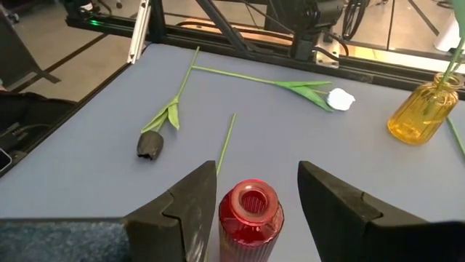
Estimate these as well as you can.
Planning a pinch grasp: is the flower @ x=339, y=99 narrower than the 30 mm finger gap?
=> No
